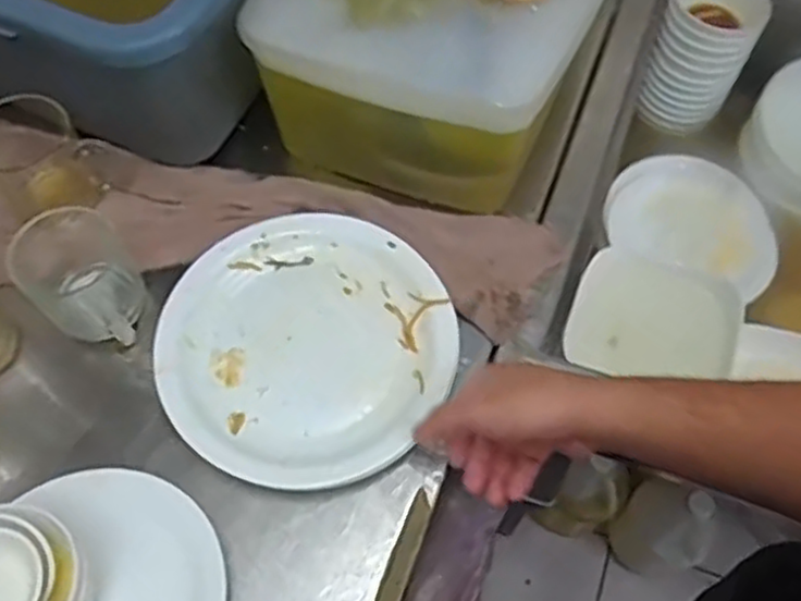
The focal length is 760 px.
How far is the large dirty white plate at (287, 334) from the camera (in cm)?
60.9
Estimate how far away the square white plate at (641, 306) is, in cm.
72.7
